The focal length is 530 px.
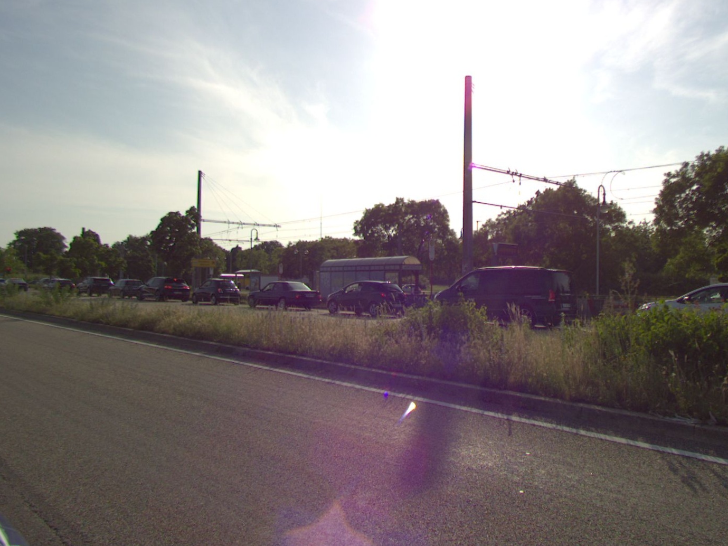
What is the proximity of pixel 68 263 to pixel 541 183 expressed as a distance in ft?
225

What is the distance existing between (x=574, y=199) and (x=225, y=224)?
33319mm

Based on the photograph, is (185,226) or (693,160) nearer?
(693,160)

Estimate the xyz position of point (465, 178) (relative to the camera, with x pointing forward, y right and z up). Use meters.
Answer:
(24.95, 4.92, 4.44)

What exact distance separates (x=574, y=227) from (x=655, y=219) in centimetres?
585

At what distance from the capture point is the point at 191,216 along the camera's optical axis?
149 ft

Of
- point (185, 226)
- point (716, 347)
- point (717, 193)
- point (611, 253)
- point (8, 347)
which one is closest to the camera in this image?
point (716, 347)

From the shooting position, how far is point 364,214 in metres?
52.2

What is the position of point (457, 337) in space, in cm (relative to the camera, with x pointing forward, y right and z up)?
(739, 134, -89)

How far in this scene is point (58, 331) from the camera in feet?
49.9

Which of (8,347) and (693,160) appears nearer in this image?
(8,347)

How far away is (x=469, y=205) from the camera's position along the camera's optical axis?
24.9m

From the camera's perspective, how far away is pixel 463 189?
82.1 ft

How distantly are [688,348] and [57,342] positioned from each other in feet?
41.2

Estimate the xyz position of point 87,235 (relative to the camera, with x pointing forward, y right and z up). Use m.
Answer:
(82.31, -40.79, 5.47)

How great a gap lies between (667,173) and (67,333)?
30.6m

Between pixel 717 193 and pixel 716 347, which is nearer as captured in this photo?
pixel 716 347

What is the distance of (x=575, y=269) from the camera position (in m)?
36.8

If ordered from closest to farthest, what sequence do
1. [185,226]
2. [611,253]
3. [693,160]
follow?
[693,160] → [611,253] → [185,226]

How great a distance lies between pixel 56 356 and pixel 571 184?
33694 millimetres

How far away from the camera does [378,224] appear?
5545 cm

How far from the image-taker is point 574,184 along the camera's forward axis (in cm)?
3603

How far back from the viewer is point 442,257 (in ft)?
164
